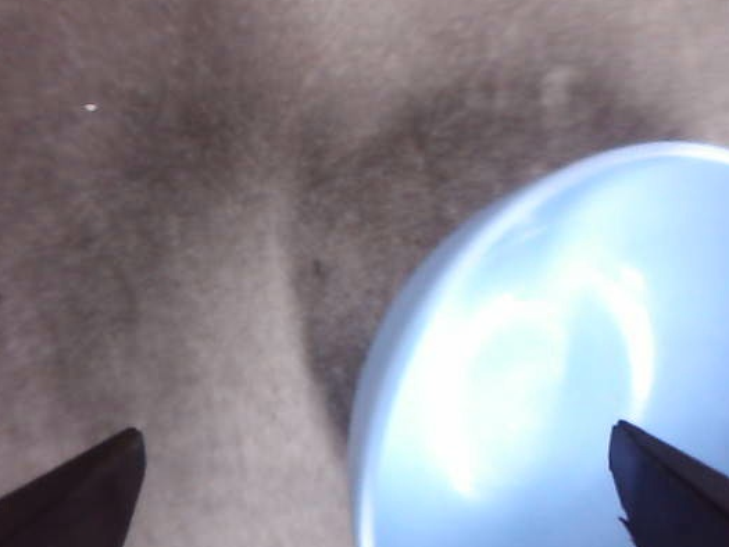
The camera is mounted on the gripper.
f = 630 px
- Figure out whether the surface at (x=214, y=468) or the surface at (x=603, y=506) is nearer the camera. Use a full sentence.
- Comparing the surface at (x=603, y=506) and the surface at (x=214, y=468), the smaller distance from the camera belongs to the surface at (x=214, y=468).
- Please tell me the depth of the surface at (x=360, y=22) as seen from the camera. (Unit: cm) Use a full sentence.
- From the lens, the surface at (x=360, y=22) is about 15.9 cm away.
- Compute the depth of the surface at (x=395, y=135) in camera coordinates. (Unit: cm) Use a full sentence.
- Measured from the camera, the surface at (x=395, y=135) is 16.4 cm away.
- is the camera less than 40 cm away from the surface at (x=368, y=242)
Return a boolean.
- true
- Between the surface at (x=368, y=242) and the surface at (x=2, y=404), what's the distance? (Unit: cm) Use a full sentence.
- The straight-line distance between the surface at (x=368, y=242) and the surface at (x=2, y=404) is 9.3 cm.
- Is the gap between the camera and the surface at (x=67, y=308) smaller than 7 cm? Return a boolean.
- false
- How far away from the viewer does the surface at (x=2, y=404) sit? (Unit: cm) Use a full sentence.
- The surface at (x=2, y=404) lies at roughly 14.3 cm from the camera.
